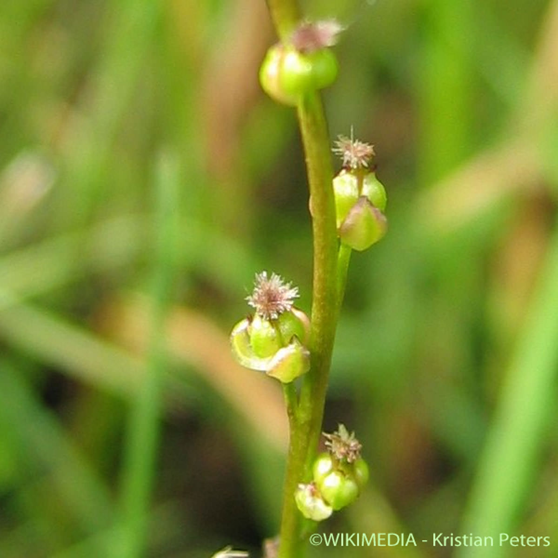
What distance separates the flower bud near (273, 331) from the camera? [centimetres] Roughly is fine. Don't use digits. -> Six centimetres.
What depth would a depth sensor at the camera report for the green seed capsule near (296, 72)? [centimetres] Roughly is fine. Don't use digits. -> Five centimetres.
